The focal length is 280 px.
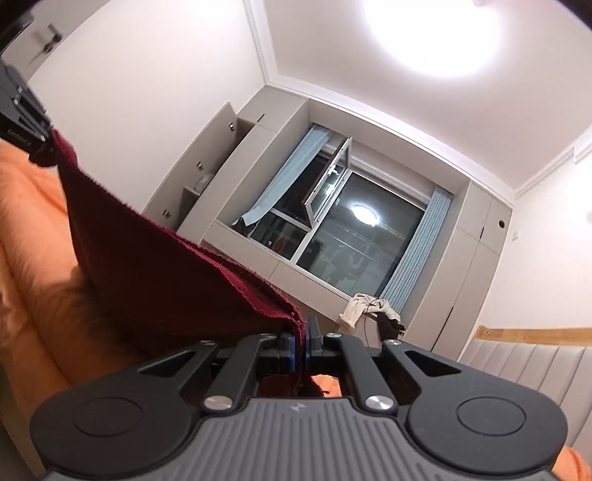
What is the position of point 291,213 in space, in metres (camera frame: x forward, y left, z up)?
(3.028, 0.104, 0.521)

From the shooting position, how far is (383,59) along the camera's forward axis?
1.79 m

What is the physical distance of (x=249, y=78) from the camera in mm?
2375

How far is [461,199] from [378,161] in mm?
1052

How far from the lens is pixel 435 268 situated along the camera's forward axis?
2.15 metres

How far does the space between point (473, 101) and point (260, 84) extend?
7.127ft

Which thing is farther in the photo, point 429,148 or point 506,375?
point 429,148

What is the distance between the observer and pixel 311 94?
2.56m

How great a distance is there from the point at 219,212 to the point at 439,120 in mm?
2207

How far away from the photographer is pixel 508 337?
1156 millimetres

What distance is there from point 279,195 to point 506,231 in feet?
7.64

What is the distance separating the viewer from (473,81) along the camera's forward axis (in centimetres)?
146.0

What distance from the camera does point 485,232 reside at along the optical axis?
212.8cm

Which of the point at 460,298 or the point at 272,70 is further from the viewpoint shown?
the point at 272,70

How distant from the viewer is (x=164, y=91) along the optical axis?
1638 mm

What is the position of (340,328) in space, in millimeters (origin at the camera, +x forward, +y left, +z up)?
(2010, -302, -508)

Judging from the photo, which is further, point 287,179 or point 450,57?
point 287,179
